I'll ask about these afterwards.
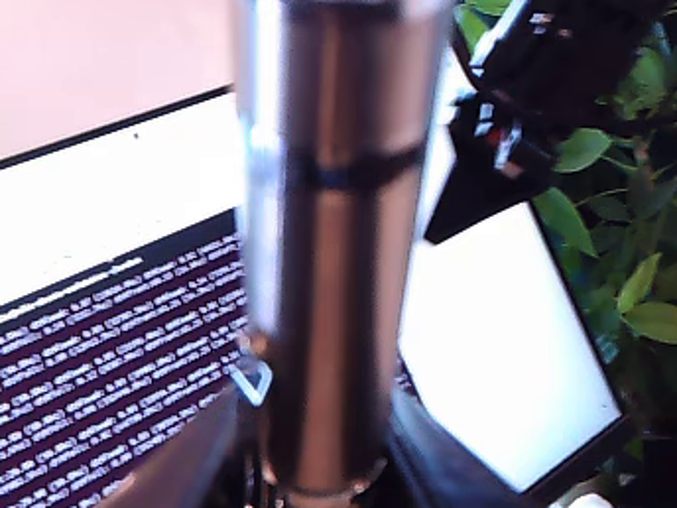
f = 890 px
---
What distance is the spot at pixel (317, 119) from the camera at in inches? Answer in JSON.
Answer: {"estimate_in": 2.7}
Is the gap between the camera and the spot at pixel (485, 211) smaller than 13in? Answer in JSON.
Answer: {"estimate": false}
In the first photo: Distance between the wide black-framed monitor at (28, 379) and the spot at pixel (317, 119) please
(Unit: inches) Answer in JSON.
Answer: {"estimate_in": 15.9}
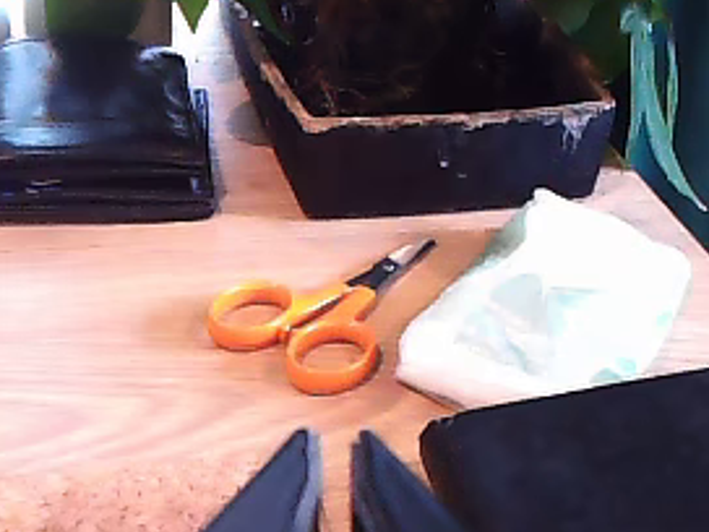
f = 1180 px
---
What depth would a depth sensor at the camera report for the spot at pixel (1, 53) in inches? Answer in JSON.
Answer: {"estimate_in": 18.3}
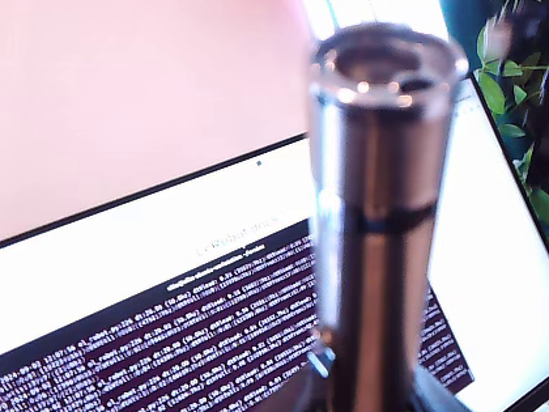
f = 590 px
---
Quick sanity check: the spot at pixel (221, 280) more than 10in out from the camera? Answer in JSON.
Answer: {"estimate": true}
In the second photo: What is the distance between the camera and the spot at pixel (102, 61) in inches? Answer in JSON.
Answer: {"estimate_in": 18.3}
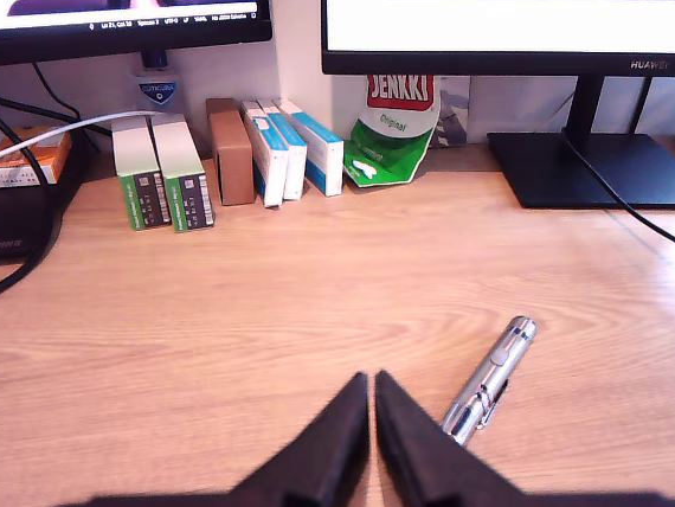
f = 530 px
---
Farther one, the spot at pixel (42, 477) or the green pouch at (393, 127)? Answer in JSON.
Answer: {"estimate": "green pouch at (393, 127)"}
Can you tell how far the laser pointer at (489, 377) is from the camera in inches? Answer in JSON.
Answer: {"estimate_in": 11.4}
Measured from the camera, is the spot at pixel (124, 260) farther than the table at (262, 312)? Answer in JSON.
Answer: {"estimate": true}
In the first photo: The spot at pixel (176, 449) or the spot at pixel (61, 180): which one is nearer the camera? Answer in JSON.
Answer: {"estimate": "spot at pixel (176, 449)"}
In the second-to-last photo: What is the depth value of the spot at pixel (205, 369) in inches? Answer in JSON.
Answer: {"estimate_in": 17.5}
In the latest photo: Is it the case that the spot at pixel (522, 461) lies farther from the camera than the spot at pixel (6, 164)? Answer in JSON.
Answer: {"estimate": false}
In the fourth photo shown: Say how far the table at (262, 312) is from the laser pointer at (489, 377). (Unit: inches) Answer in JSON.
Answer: {"estimate_in": 6.0}
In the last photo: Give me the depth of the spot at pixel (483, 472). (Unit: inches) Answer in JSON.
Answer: {"estimate_in": 3.2}
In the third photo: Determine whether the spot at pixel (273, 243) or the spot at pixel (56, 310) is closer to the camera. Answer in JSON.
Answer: {"estimate": "spot at pixel (56, 310)"}
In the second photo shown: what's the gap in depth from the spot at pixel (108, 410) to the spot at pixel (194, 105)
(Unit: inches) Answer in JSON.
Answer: {"estimate_in": 5.4}
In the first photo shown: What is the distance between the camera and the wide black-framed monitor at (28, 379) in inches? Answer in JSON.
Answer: {"estimate_in": 17.1}
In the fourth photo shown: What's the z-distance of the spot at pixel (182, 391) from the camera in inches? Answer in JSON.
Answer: {"estimate_in": 11.8}
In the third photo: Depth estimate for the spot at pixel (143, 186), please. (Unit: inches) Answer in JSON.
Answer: {"estimate_in": 18.5}
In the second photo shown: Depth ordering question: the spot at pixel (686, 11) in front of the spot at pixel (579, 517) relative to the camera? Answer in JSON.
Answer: {"estimate": false}
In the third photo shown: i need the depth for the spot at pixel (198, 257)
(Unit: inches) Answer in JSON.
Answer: {"estimate_in": 18.1}
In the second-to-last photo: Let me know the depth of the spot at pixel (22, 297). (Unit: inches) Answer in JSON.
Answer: {"estimate_in": 16.3}
